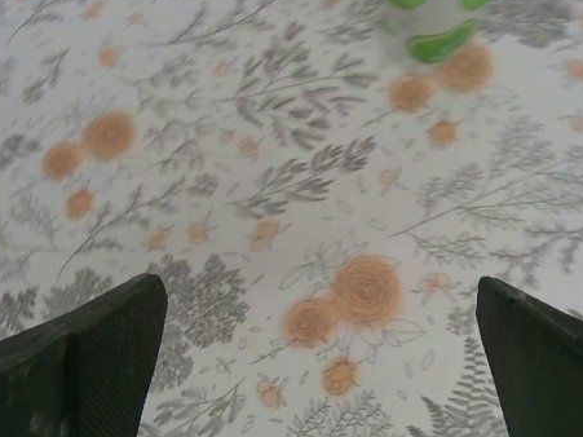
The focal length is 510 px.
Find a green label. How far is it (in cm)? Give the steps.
Location: (436, 47)
Edge pixels: (411, 53), (472, 36)
Span in pixels = sqrt((472 - 411)**2 + (53 - 36)**2) = 63 px
Real span ~ 4.3 cm
Distance from the camera = focal length * real span / span in pixels = 510 * 4.3 / 63 = 34.8 cm
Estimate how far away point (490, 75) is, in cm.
35.3
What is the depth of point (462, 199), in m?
0.333
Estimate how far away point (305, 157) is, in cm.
35.3
